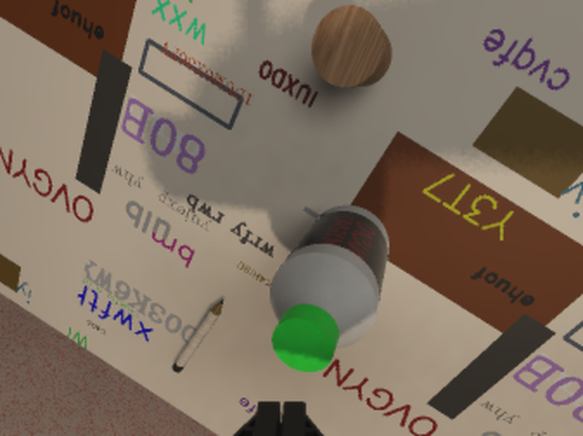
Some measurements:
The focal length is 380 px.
- Check the distance from my fingertips to the bottle at 329,288. In centimetres, please. Just the number.
= 6.8
- Compute the displacement from the fingertips to the cylinder at 350,47 in the end-effector frame. In centimetres, please. Just the number. Positive means right and down and forward.
= (2.8, -13.2, 9.9)
- How far do the arm's fingertips sit from the pen at 198,336? In centimetres, please. Just the number.
= 23.4
